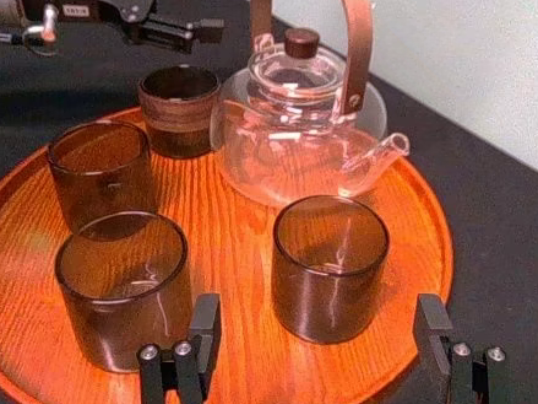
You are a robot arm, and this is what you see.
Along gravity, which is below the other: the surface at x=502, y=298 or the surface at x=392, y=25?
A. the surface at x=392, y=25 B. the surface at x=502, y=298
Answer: B
